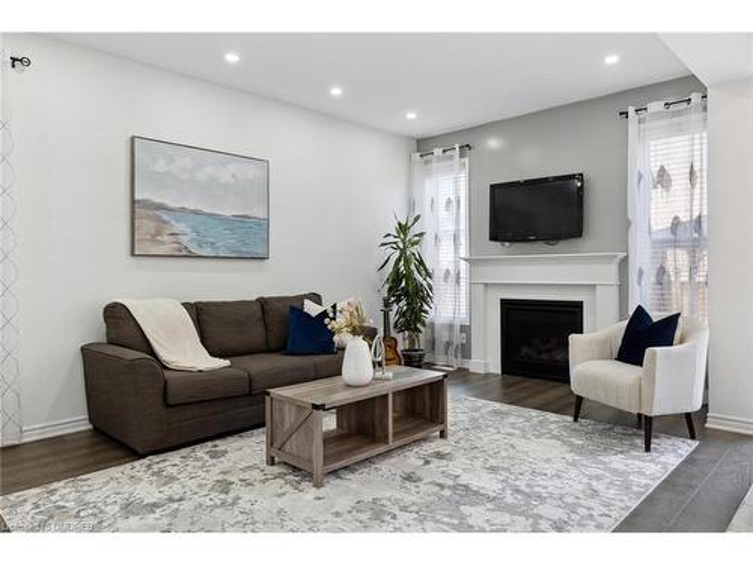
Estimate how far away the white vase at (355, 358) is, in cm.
306.1
